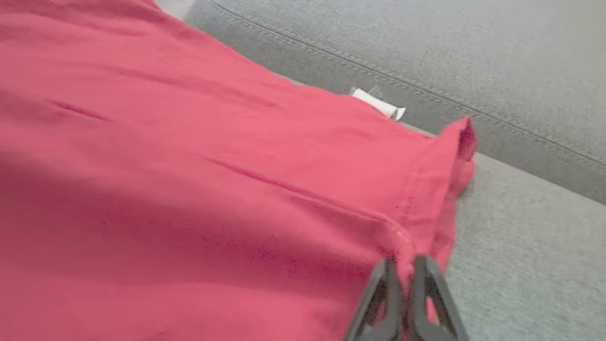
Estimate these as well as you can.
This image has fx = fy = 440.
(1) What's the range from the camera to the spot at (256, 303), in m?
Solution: 0.12 m
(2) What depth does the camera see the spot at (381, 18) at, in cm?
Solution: 44 cm
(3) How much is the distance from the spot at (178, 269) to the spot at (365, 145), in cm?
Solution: 10 cm
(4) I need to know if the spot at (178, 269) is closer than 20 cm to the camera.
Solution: Yes
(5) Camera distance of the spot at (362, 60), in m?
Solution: 0.41 m
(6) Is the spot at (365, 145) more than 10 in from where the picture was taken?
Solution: No
